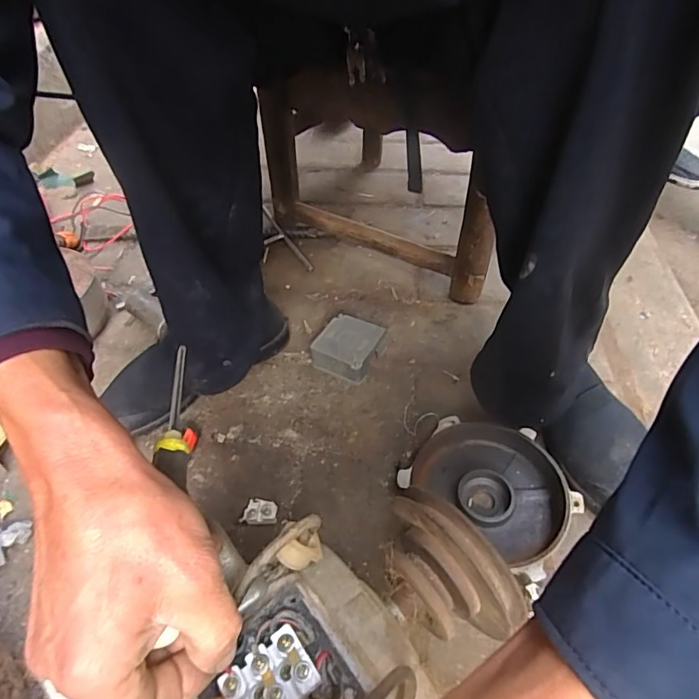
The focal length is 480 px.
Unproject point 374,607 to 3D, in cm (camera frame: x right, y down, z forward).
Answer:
(1.5, 14.8, 27.7)

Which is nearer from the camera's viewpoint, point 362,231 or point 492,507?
point 492,507

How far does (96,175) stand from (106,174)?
1.9 cm

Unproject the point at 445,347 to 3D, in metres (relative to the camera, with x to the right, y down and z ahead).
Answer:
(0.128, -0.003, 0.639)

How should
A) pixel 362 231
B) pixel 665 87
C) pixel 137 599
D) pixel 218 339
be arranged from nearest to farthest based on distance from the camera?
pixel 137 599 → pixel 665 87 → pixel 218 339 → pixel 362 231

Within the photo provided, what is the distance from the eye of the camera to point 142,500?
0.209m

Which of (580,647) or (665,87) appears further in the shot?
(665,87)

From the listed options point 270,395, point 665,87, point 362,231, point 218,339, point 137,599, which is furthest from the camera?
point 362,231

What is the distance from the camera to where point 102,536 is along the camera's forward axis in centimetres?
19.8

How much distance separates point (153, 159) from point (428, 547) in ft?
1.048

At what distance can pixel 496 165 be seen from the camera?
0.308m

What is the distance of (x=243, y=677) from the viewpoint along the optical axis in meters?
0.242

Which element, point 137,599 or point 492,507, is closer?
point 137,599

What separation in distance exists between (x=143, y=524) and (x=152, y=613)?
0.119 feet

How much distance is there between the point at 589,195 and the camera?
0.854 feet

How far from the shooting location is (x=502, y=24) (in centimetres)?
23.1

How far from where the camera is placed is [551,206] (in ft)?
0.879

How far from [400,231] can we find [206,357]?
0.490 metres

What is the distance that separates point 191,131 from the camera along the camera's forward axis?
30.5cm

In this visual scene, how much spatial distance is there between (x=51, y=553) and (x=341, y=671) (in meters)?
0.155

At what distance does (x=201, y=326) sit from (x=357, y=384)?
0.233 m

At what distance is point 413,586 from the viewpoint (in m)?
0.331

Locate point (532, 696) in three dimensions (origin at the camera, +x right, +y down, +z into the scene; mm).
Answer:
(52, 99, 138)
